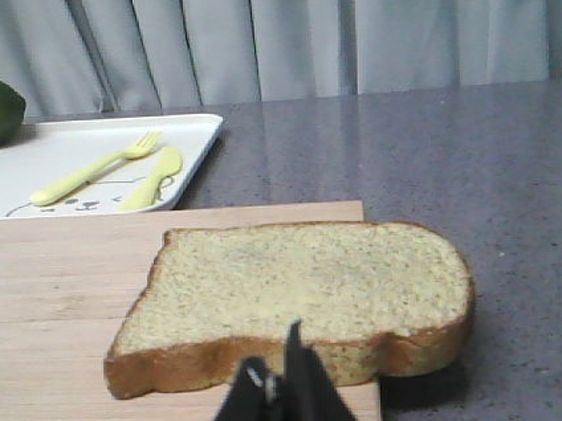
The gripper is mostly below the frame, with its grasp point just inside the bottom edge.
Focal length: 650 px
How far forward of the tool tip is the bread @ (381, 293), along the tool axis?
0.138 m

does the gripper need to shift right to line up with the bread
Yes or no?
yes

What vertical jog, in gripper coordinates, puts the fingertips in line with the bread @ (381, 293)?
0.046 m down

